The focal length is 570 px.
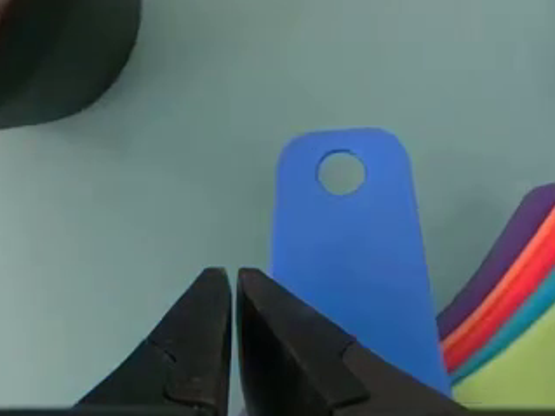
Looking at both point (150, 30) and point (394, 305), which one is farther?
point (150, 30)

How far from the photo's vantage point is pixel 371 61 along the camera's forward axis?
17.8cm

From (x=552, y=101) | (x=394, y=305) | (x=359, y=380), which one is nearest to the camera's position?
(x=359, y=380)

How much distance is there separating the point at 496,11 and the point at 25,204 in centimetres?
16.3

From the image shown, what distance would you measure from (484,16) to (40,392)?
189 mm

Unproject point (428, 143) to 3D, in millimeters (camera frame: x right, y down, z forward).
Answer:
(44, -19, 177)

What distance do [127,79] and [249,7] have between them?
0.153 ft

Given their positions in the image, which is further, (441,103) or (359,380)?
(441,103)

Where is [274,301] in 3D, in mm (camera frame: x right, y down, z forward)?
(-1, 15, 89)

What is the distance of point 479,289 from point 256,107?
0.287ft

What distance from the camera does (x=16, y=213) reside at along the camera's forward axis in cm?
19.1

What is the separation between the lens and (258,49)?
181mm

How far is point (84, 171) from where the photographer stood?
188 millimetres

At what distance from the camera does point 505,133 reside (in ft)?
0.574

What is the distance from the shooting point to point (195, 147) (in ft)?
0.603

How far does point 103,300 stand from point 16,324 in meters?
0.036

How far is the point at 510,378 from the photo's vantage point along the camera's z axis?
116 millimetres

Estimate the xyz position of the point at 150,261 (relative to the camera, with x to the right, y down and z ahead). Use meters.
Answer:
(-0.043, 0.018, 0.186)

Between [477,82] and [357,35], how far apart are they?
3.7 cm

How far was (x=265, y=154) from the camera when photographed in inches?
7.16

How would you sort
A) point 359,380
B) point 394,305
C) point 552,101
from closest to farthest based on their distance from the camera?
point 359,380, point 394,305, point 552,101

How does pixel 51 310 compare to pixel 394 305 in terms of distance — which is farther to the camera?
pixel 51 310

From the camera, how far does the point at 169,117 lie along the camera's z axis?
184 millimetres
